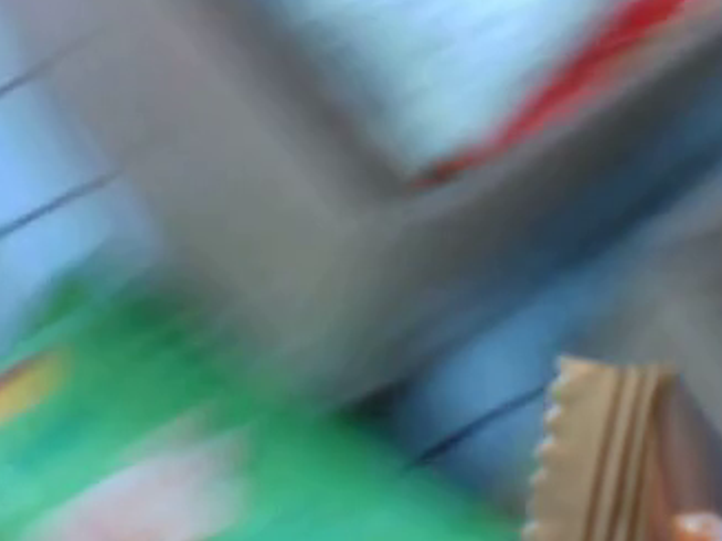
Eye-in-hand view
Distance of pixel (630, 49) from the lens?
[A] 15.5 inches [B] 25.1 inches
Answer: A
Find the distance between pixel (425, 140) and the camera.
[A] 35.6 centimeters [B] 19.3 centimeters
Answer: A
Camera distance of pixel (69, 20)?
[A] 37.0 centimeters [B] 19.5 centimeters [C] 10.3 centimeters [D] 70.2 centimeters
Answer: A
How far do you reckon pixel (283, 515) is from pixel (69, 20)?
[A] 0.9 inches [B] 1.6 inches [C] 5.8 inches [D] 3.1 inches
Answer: C
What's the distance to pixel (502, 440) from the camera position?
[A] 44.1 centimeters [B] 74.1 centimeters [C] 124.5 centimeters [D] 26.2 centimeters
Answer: A
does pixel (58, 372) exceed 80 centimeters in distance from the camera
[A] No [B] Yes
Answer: A
